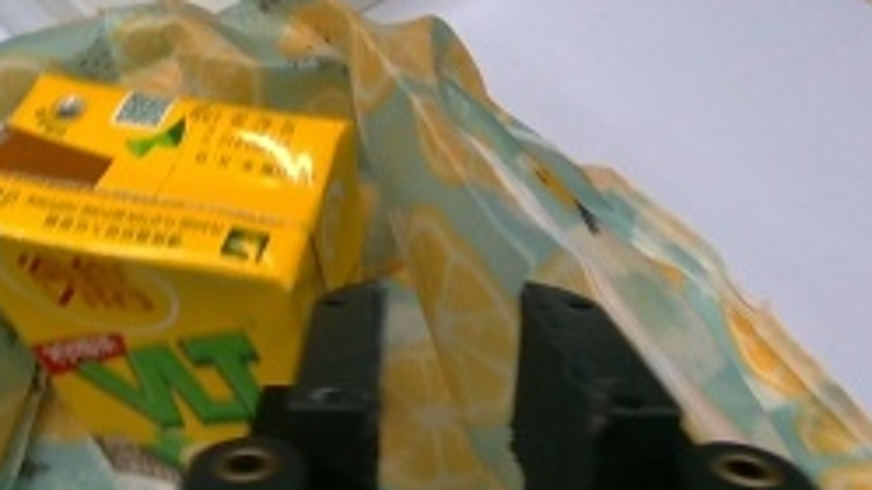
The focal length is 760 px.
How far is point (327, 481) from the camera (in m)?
0.078
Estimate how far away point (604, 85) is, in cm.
30.8
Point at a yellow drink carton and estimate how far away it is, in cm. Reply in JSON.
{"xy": [148, 218], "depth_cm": 14.2}
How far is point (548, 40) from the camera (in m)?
0.326
